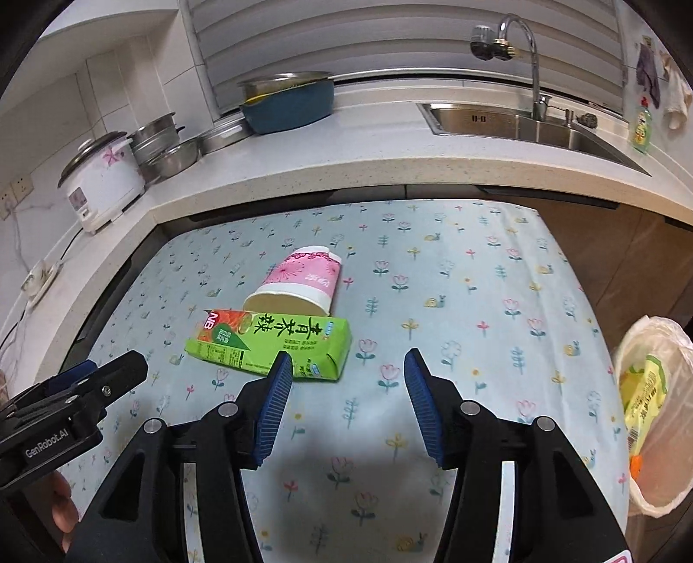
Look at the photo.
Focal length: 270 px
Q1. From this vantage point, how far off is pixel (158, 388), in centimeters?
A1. Looks like 22.0 cm.

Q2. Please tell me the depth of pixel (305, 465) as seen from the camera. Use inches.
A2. It's 6.1 in away.

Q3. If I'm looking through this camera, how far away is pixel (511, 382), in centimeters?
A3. The depth is 16.6 cm.

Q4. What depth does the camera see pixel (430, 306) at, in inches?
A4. I'd say 9.1 in.

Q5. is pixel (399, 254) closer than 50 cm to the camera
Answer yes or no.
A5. yes

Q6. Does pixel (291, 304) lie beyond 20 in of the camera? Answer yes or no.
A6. no

